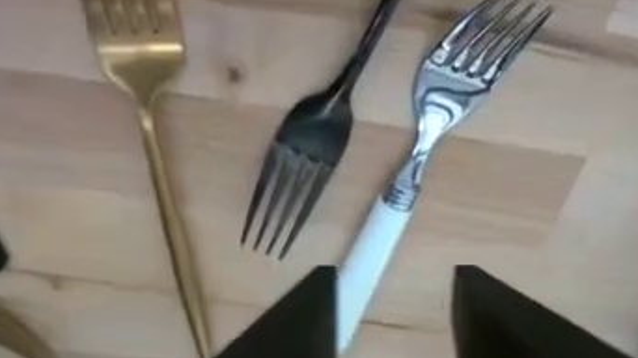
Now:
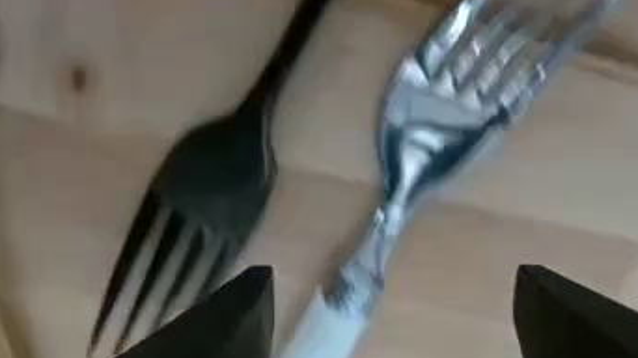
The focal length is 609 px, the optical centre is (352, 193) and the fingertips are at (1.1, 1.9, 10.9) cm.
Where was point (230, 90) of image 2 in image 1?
[324, 77]
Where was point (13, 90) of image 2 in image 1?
[193, 84]
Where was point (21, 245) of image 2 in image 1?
[191, 179]
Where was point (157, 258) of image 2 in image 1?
[279, 183]
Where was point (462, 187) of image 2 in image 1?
[466, 128]
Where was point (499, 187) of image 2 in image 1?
[490, 125]
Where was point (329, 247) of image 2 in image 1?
[385, 168]
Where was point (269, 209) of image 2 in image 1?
[347, 147]
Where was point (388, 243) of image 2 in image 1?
[421, 165]
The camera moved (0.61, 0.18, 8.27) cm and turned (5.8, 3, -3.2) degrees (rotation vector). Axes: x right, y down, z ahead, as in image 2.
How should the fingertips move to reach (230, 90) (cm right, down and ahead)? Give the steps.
In image 1: (324, 77)
Lens distortion: small
Corrected for the turn = (324, 77) rotated by (-5.8, -3, 3.2) degrees = (297, 137)
Parallax in x = 297 - 230 = 67 px
Pixels from centre = 297 - 352 = -55 px
Depth = (focal length · move right - pixels from centre · move ahead) / parallax = (609 · 0.61 - (-55) · 8.27) / 67 = (371.49 - (-454.85)) / 67 = 826.34 / 67 = 12.3 cm
Right of the camera = (x - centre x) · depth / focal length = (230 - 352) · 12.3 / 609 = -2.5 cm
Down from the camera = (y - centre y) · depth / focal length = (90 - 193) · 12.3 / 609 = -2.1 cm
Offset = (right, down, depth) - fingertips = (-2.5, -2.1, 12.3) - (1.1, 1.9, 10.9) = (-3.6, -4.0, 1.4) cm
Would closing now pinch that exact spot? no
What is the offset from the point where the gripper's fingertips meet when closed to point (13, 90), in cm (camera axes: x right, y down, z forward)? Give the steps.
In image 1: (193, 84)
Lens distortion: small
Corrected for the turn = (193, 84) rotated by (-5.8, -3, 3.2) degrees = (166, 136)
Parallax in x = 166 - 13 = 153 px
Pixels from centre = 166 - 352 = -186 px
Depth = (focal length · move right - pixels from centre · move ahead) / parallax = (609 · 0.61 - (-186) · 8.27) / 153 = (371.49 - (-1538.22)) / 153 = 1909.71 / 153 = 12.5 cm
Right of the camera = (x - centre x) · depth / focal length = (13 - 352) · 12.5 / 609 = -7.0 cm
Down from the camera = (y - centre y) · depth / focal length = (90 - 193) · 12.5 / 609 = -2.1 cm
Offset = (right, down, depth) - fingertips = (-7.0, -2.1, 12.5) - (1.1, 1.9, 10.9) = (-8.1, -4.0, 1.6) cm
Would closing now pinch that exact spot? no
